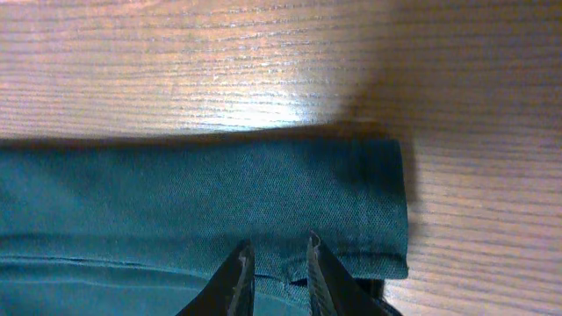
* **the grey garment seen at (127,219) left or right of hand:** left
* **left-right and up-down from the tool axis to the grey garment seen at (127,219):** 3.3 inches left; 1.0 inches down
